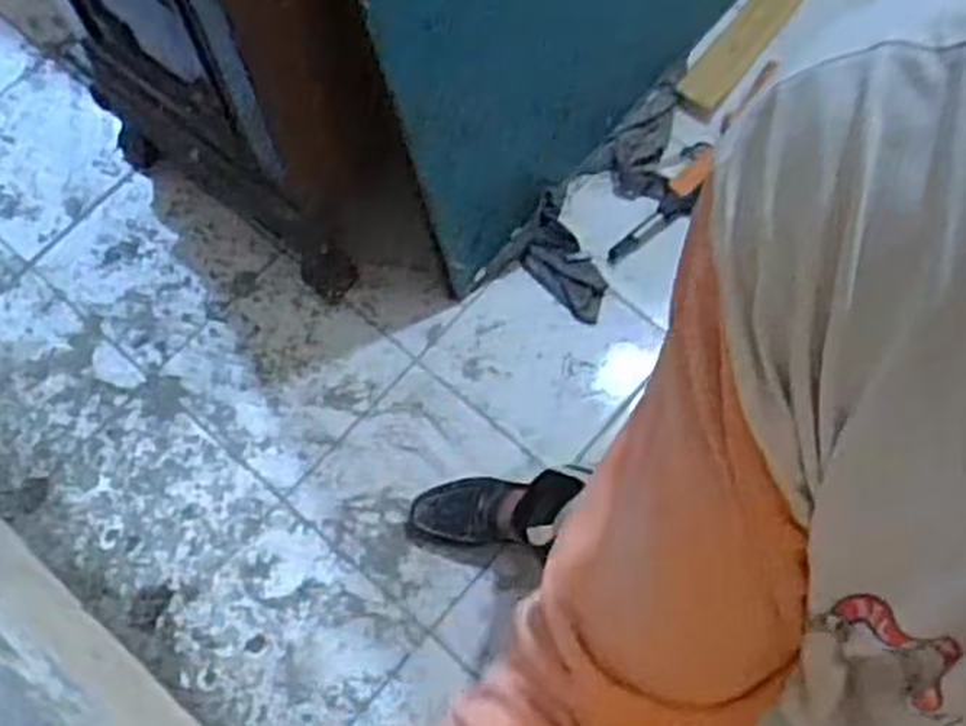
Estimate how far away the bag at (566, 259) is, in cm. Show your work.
Edge pixels: (533, 214), (596, 322)
Actual span ≈ 20.7 cm
Span in the image = sqrt((596 - 533)^2 + (322 - 214)^2) = 125 px
Focal length ≈ 1010 px
Distance from the camera = focal length * actual span / span in the image = 1010 * 20.7 / 125 = 167.3 cm
